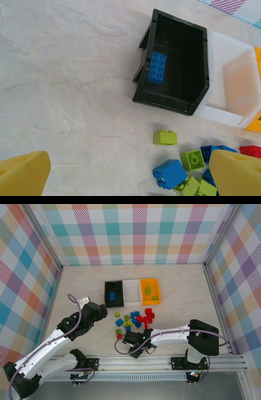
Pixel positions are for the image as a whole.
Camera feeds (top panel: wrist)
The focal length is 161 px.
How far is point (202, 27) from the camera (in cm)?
32.9
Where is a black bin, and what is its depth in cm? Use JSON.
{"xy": [175, 104], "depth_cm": 29.4}
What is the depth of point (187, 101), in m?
0.30
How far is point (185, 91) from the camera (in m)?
0.34
